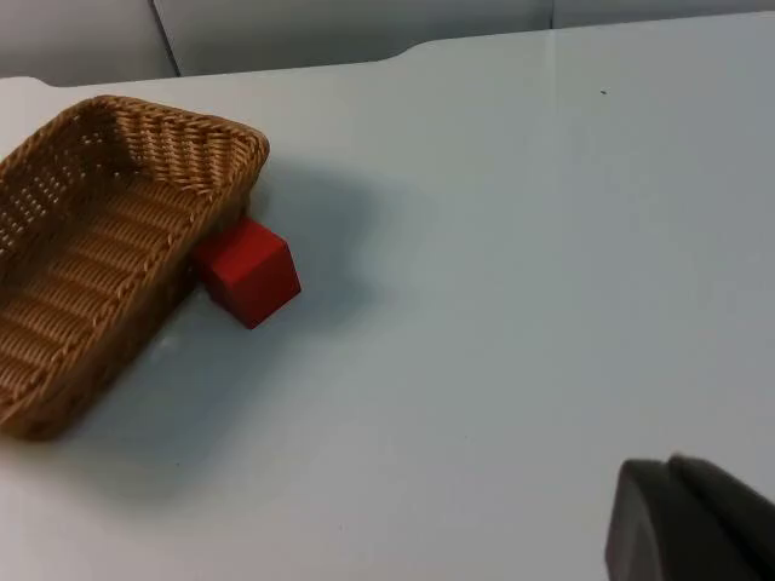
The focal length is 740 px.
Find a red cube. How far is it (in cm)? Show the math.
Pixel: (248, 275)
Opposite edges: (226, 231), (273, 313)
Span in pixels = √((273 − 226)² + (313 − 231)²) = 95 px
Actual span ≈ 6.5 cm
Depth = focal length × actual span ÷ span in pixels = 740 × 6.5 ÷ 95 = 50.6 cm
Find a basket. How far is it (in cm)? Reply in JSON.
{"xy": [119, 184], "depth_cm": 63.5}
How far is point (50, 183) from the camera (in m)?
0.60
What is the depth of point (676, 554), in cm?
8.8
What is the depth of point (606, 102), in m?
0.65
